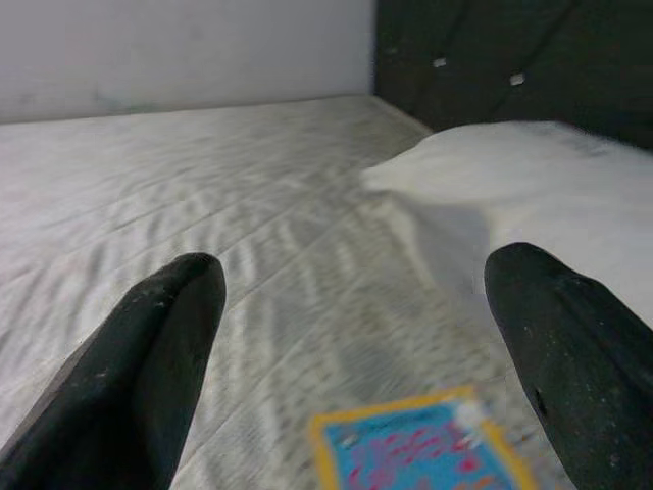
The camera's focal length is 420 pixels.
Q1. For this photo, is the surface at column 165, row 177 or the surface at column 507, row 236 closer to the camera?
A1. the surface at column 507, row 236

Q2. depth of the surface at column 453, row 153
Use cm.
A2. 52.3 cm

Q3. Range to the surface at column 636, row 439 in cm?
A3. 5.7 cm

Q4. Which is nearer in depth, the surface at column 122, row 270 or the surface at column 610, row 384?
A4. the surface at column 610, row 384

